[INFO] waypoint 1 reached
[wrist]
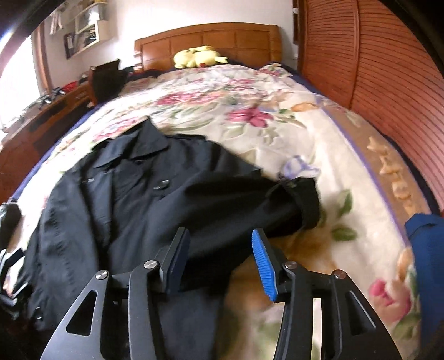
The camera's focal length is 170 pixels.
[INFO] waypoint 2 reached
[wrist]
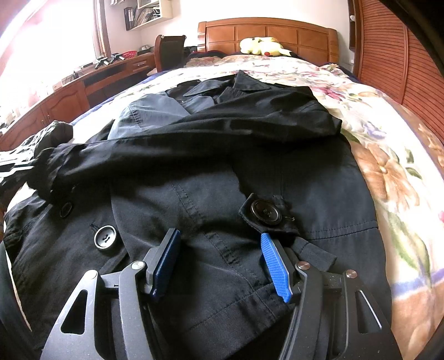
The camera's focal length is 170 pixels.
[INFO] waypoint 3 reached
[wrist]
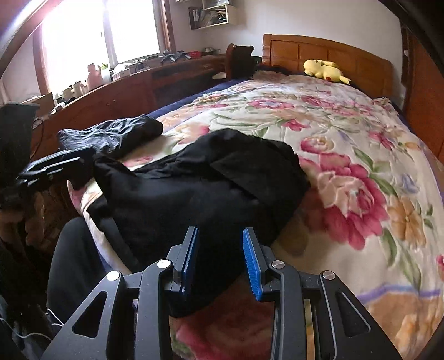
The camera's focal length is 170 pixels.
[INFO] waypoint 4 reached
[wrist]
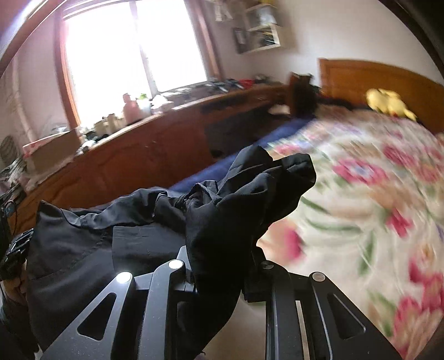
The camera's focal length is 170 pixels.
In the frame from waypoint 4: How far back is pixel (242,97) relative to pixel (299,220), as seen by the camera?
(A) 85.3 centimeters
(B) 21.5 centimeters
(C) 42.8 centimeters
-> A
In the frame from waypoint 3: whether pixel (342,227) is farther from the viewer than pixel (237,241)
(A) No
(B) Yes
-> B
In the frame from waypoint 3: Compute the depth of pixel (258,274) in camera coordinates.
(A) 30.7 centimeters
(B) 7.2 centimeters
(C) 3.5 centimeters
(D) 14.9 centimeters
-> B
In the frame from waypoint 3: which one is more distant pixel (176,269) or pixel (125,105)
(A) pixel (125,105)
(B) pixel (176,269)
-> A
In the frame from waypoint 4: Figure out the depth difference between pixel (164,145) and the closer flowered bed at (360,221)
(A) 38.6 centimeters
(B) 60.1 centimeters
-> B
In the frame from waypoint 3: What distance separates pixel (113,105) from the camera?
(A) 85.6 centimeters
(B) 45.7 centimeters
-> A
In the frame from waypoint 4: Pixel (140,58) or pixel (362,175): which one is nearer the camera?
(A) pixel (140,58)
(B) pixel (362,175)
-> B
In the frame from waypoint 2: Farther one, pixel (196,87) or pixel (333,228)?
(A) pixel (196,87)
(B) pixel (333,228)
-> A
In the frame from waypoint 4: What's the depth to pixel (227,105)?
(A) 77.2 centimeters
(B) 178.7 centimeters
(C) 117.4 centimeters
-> C
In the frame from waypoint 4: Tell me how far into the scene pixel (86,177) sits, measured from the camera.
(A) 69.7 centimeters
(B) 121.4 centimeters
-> A
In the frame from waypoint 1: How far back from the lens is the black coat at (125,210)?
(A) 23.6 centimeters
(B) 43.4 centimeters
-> A
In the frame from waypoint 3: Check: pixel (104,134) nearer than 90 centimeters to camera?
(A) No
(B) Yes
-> B
